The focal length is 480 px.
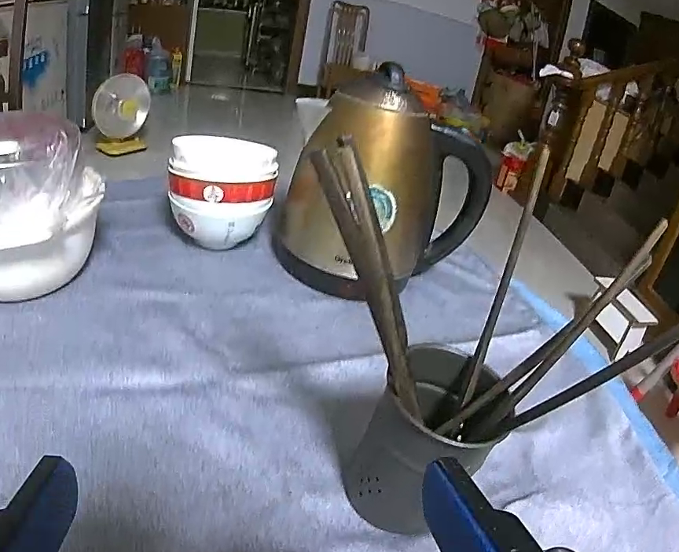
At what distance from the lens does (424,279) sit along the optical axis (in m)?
0.581

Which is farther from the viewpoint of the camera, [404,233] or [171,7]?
[171,7]

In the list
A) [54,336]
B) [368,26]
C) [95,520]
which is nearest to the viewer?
[95,520]

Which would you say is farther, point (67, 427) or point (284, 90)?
point (284, 90)

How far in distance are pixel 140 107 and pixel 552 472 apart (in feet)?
8.259

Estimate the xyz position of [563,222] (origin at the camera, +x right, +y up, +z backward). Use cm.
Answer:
(141.1, 35.6, -278.9)

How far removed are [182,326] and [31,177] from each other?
18.5 cm

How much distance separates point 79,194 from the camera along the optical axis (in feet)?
1.237

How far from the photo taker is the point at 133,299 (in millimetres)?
418

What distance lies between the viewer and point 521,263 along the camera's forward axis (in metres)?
2.301

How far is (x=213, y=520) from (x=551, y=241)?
282.4cm

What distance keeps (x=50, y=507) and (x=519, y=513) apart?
33.3cm

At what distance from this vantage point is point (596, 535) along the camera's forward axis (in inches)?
12.36

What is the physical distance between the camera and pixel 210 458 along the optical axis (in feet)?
0.975

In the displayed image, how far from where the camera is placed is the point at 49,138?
334 mm

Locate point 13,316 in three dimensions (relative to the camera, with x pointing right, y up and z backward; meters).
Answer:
(-0.286, -0.030, -0.356)

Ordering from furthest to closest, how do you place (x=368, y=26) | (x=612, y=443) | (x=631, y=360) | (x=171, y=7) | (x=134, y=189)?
(x=368, y=26)
(x=171, y=7)
(x=134, y=189)
(x=612, y=443)
(x=631, y=360)

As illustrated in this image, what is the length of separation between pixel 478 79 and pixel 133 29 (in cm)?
342.9

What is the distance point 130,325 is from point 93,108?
2.238 m

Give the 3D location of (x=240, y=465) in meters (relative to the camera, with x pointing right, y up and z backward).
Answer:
(-0.064, -0.126, -0.299)

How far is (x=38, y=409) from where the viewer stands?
0.940ft

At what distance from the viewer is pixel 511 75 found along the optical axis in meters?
4.555
